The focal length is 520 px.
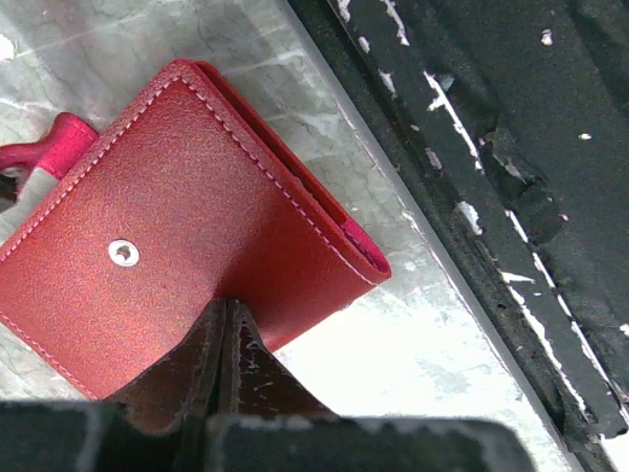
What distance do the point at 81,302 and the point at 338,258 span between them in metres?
0.077

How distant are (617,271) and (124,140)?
0.416 ft

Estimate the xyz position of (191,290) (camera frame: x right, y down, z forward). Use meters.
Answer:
(-0.035, 0.015, 0.144)

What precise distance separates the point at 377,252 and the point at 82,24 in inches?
3.97

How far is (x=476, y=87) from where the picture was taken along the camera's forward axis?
127 mm

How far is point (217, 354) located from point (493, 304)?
85 millimetres

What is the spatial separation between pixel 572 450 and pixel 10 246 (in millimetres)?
177

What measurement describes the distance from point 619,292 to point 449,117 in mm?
63

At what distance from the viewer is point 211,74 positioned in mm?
130

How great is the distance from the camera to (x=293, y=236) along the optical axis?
13.4 centimetres

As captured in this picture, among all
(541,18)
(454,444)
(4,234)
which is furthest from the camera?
(4,234)

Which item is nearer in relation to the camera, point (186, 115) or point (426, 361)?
point (186, 115)

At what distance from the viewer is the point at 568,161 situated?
0.426 ft

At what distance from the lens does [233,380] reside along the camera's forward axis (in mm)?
86

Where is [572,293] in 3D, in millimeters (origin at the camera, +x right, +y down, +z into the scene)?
(66, 15, 143)

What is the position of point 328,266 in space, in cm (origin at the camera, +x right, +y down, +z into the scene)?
(0.3, 0.8, 13.7)

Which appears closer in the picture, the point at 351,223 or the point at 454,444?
the point at 454,444

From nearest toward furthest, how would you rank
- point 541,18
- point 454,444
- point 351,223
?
point 454,444
point 541,18
point 351,223

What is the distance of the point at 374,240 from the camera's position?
147mm

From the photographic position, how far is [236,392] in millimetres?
81

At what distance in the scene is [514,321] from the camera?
15.1 cm

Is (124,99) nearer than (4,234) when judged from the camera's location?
Yes

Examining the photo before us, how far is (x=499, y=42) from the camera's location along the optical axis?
122mm
